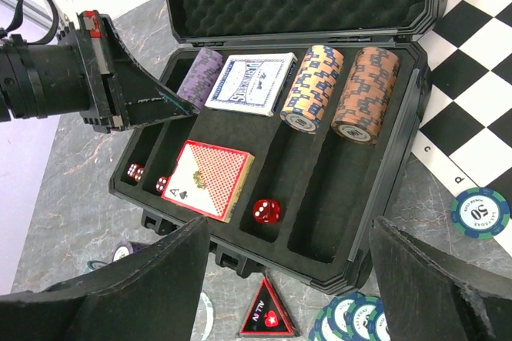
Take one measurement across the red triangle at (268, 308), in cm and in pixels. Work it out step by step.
Physical size ≈ 5.2 cm
Edges: (268, 279), (268, 336)
Apparent size = 336 − 279 = 57 px
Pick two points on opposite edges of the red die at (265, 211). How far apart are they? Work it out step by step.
Physical size ≈ 2.3 cm
Edges: (253, 211), (279, 211)
Apparent size = 279 − 253 = 26 px
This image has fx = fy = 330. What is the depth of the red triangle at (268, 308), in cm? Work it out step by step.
Depth = focal length × physical size / apparent size = 330 × 5.2 / 57 = 30.1 cm
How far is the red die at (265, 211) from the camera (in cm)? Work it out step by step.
Depth = focal length × physical size / apparent size = 330 × 2.3 / 26 = 29.2 cm
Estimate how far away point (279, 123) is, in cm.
30.4
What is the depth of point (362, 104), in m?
0.25
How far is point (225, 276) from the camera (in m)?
0.36
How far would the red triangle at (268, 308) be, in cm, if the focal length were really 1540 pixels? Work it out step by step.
Depth = focal length × physical size / apparent size = 1540 × 5.2 / 57 = 140.5 cm
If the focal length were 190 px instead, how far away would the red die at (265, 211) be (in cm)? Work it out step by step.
Depth = focal length × physical size / apparent size = 190 × 2.3 / 26 = 16.8 cm
